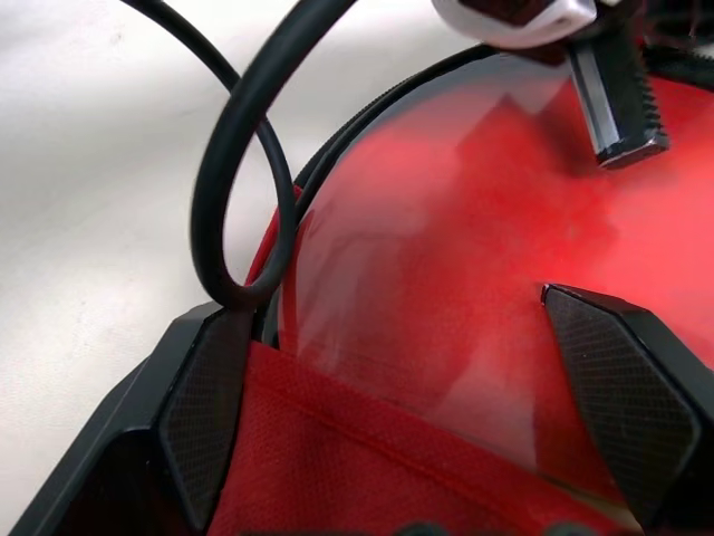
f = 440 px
How far off is the table tennis paddle seen at [469, 290] from whoever took this picture? Answer: 10.5 cm
Has point [485, 114] got more than 6 cm of space between it and the camera? Answer yes or no. Answer: yes
What's the distance between the table tennis paddle seen at [469, 290] and point [247, 479]? Answer: 6.3 cm
Camera-to-point [479, 392] range? Answer: 9.2 cm
Can you estimate how far point [360, 379] is from point [432, 268]? Answer: 3.3 cm
